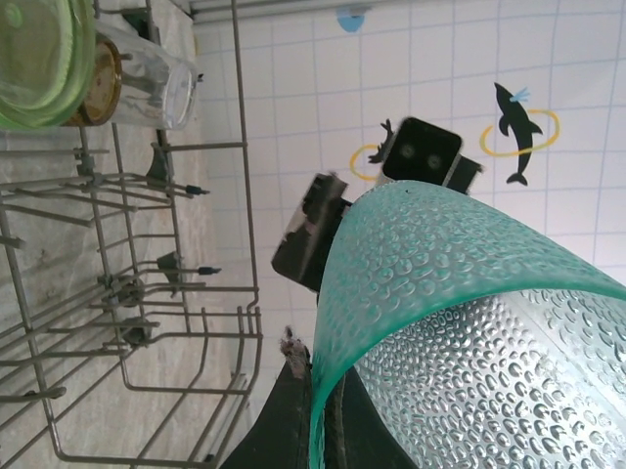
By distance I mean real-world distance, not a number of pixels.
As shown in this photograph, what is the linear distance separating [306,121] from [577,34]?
483 millimetres

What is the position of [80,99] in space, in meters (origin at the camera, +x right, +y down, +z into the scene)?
(-0.081, -0.048, 0.132)

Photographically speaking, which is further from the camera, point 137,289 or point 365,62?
point 365,62

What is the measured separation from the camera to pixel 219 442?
2.242ft

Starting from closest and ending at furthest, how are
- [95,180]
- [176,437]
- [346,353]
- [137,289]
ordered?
[346,353] → [95,180] → [137,289] → [176,437]

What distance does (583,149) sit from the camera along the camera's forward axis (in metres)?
0.68

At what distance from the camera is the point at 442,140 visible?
0.782 feet

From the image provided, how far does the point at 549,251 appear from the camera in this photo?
3.33 inches

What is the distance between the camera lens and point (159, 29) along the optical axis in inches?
20.74

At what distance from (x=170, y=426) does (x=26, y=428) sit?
0.809ft

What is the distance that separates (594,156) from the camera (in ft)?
2.23

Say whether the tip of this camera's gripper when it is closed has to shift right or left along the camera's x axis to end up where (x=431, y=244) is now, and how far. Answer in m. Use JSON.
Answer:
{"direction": "right", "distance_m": 0.027}

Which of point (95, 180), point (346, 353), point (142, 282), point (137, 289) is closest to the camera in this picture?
point (346, 353)

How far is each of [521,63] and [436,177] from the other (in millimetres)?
570

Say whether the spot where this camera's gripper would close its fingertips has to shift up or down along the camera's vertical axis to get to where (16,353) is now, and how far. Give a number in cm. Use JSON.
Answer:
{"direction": "down", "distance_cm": 5.7}

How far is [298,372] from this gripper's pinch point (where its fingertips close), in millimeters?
18

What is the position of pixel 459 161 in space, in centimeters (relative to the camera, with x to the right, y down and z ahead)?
(9.4, -4.7, 24.3)

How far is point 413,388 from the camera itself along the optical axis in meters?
0.14

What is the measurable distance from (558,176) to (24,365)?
808 mm

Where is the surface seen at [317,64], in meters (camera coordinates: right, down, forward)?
(0.010, -0.315, 0.701)

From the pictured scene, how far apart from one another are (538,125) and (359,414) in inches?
30.08

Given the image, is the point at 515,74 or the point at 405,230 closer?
the point at 405,230

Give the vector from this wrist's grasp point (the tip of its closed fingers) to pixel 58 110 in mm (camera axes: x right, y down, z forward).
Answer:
(-85, -74, 30)

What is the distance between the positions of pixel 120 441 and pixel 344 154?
563 millimetres

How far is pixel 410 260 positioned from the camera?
89 millimetres

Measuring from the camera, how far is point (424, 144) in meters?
0.24

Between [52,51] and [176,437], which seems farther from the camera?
[176,437]
